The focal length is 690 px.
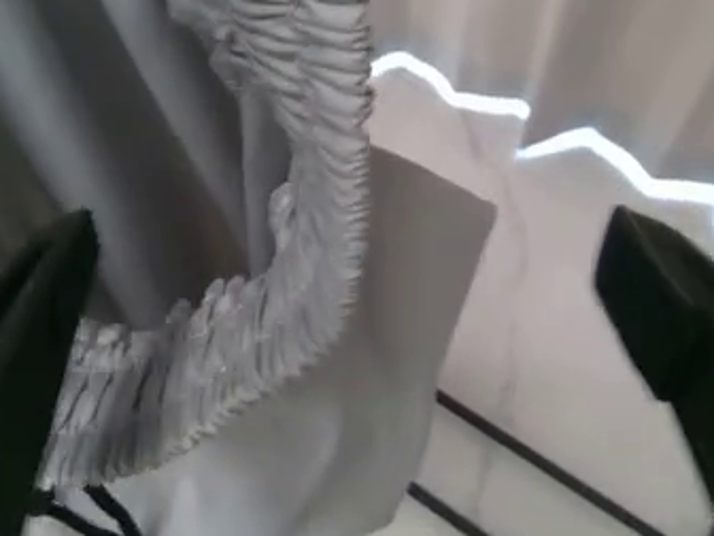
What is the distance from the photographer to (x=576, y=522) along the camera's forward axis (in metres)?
1.000

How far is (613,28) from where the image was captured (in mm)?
1121

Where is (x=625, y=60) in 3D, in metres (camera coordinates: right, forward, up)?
(0.442, 1.158, 0.344)

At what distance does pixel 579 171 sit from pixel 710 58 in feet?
1.054

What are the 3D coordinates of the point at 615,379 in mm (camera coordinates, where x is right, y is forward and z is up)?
(401, 1111, -174)

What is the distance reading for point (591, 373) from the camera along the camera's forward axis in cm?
111.4

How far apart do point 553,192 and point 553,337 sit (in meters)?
0.296

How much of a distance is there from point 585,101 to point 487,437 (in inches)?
24.37

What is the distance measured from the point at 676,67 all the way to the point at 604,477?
637 millimetres

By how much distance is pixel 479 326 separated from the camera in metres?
1.157

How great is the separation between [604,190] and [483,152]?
0.759 ft

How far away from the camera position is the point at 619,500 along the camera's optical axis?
101.4cm

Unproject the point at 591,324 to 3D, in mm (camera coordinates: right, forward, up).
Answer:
(381, 1159, -91)

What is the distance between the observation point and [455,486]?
102.5cm

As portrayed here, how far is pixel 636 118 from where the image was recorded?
47.91 inches

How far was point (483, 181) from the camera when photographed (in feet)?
4.300

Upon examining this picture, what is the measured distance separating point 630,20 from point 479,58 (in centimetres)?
28.5

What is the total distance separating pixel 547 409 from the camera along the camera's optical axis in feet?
3.559
